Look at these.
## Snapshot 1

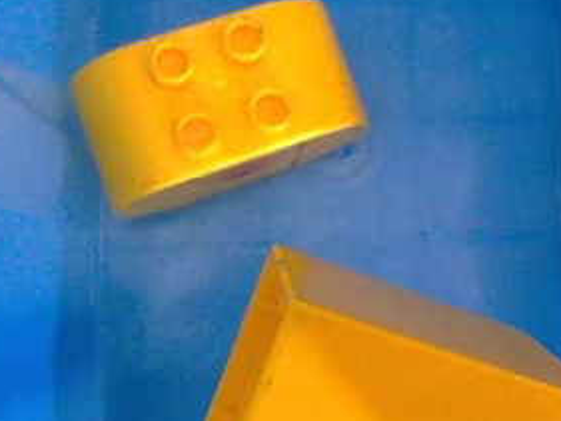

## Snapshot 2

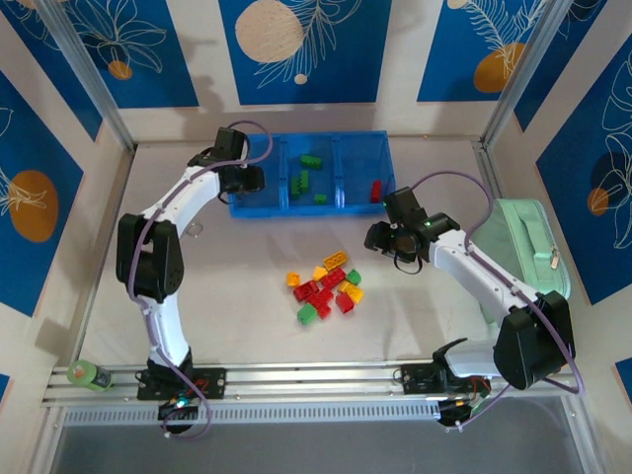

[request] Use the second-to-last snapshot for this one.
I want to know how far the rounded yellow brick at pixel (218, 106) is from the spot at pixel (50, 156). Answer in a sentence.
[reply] The spot at pixel (50, 156) lies at a distance from the rounded yellow brick at pixel (218, 106) of about 3.5 cm.
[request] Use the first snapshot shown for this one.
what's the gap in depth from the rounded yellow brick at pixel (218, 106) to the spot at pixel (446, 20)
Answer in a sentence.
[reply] How much farther the spot at pixel (446, 20) is than the rounded yellow brick at pixel (218, 106) from the camera: 4.5 cm.
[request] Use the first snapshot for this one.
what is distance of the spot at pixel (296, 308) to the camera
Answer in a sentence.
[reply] The estimated depth of the spot at pixel (296, 308) from the camera is 7.4 cm.
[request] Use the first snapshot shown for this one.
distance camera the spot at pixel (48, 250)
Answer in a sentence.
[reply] Along the camera's viewing axis, the spot at pixel (48, 250) is 15.9 cm out.
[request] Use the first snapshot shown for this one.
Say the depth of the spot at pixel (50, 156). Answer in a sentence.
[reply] The image puts the spot at pixel (50, 156) at a depth of 16.2 cm.
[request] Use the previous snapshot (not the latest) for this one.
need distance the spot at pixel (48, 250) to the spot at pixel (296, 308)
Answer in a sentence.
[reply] The spot at pixel (48, 250) and the spot at pixel (296, 308) sit about 9.6 cm from each other.
